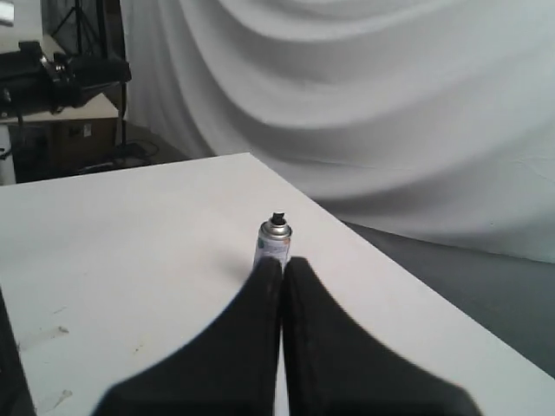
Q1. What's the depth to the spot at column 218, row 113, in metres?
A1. approximately 1.787 metres

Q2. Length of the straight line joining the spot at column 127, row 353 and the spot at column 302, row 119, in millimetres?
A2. approximately 945 millimetres

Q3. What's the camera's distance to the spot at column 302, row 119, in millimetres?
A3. approximately 1389 millimetres

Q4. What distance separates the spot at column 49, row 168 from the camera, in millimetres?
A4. approximately 2485 millimetres

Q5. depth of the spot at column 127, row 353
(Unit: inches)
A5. approximately 24.6 inches

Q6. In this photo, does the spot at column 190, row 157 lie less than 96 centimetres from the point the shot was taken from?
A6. no

